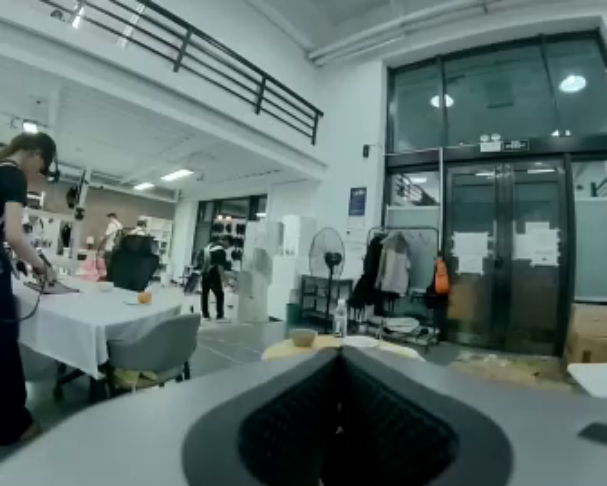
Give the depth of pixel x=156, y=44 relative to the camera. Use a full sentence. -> Measured from the camera, pixel x=156, y=44 is 258.3 cm away.
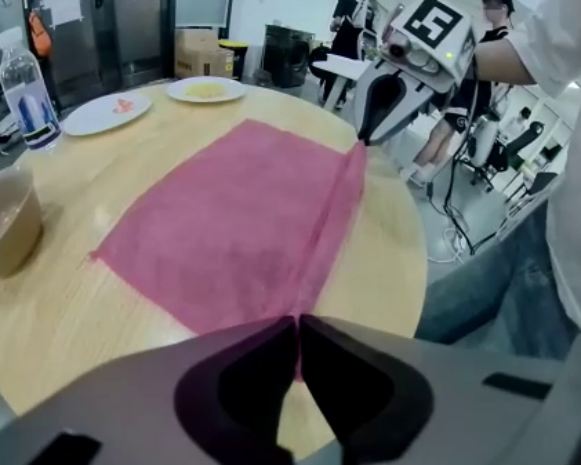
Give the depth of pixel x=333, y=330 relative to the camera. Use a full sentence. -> Measured from the camera, pixel x=333, y=330 is 9.1 cm away.
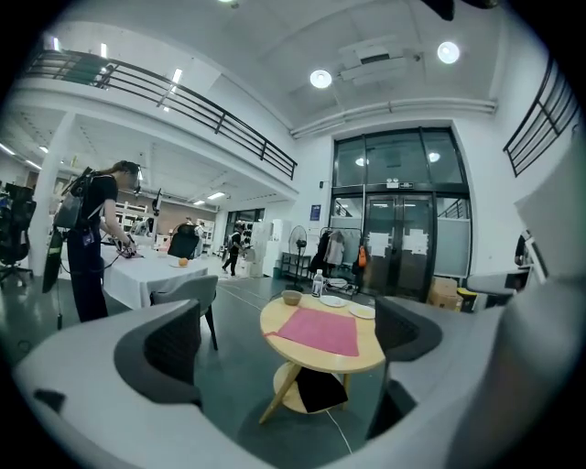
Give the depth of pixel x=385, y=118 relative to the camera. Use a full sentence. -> Measured from the camera, pixel x=385, y=118 is 276.9 cm away.
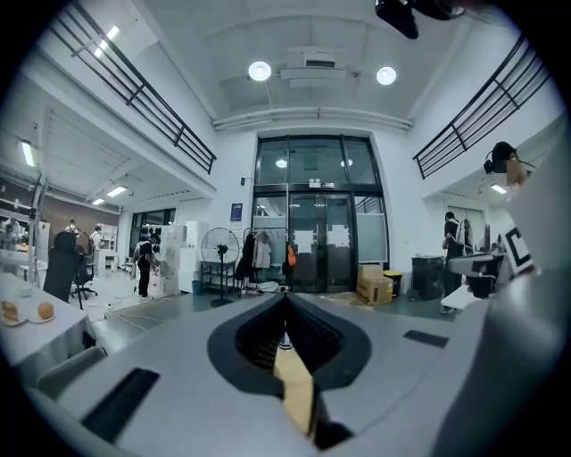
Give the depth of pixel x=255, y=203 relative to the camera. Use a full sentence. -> Measured from the camera, pixel x=255, y=203 is 363.4 cm away.
